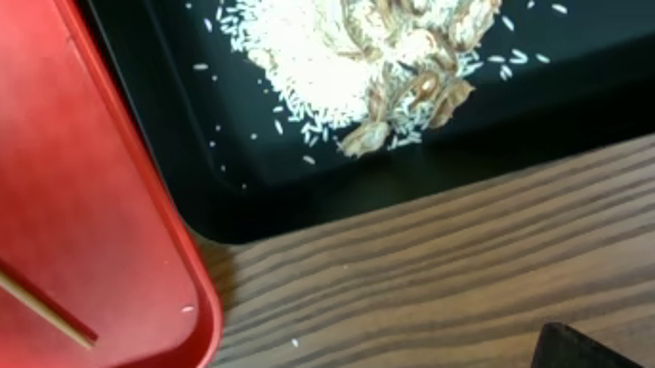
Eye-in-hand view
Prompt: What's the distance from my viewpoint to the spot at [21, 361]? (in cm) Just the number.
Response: 35.1

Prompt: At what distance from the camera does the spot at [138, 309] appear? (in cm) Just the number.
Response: 33.4

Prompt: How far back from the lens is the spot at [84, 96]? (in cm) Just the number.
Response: 29.1

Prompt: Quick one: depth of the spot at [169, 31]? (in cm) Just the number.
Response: 27.9

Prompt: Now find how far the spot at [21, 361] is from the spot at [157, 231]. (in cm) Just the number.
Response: 12.6

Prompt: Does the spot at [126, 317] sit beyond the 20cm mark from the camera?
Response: yes

